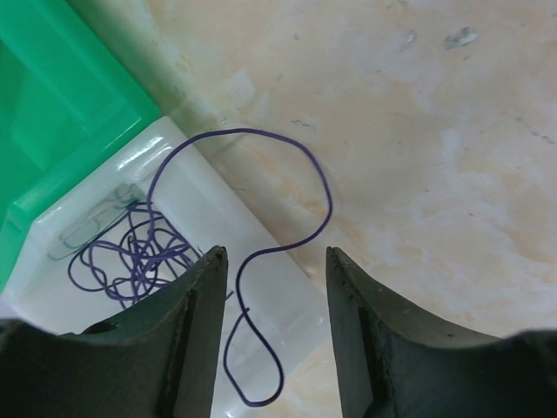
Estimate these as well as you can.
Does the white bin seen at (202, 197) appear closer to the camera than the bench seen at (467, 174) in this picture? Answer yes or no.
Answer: no
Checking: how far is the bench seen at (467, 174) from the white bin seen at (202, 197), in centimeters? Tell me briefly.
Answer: About 10.4 centimetres, straight-line.
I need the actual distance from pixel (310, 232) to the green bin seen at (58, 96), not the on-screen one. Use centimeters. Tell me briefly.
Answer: Around 12.5 centimetres, point to point.
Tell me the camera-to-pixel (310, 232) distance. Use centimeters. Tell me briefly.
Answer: 19.0 centimetres from the camera.
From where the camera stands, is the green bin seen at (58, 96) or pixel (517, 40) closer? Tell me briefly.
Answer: Pixel (517, 40) is closer to the camera.
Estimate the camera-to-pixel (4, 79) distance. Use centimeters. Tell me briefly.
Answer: 23.6 centimetres.
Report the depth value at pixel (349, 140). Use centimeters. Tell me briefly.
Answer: Estimated at 15.1 centimetres.
